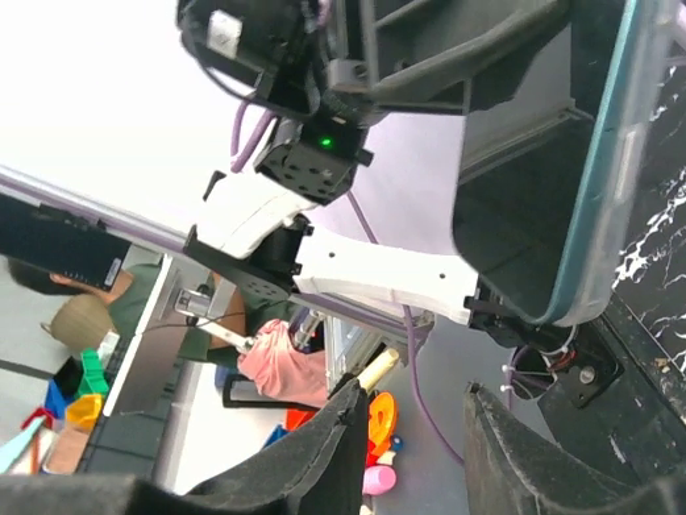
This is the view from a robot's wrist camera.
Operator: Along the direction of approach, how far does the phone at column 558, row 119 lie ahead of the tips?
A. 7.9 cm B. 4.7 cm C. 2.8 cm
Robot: B. 4.7 cm
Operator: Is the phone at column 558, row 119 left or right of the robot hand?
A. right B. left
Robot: A. right
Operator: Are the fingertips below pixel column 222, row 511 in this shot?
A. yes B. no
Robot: B. no
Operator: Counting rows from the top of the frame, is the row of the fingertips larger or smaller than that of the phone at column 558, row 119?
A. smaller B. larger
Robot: B. larger
